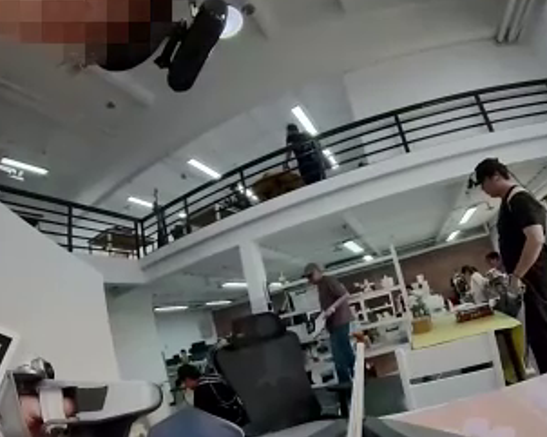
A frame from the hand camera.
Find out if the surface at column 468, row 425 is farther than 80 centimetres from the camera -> no
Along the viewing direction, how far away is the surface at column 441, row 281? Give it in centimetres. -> 628.7
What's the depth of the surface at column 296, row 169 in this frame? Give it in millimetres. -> 4624
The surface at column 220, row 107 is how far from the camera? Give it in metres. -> 5.411
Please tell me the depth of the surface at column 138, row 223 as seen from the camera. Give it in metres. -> 5.979
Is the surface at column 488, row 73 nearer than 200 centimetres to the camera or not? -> no
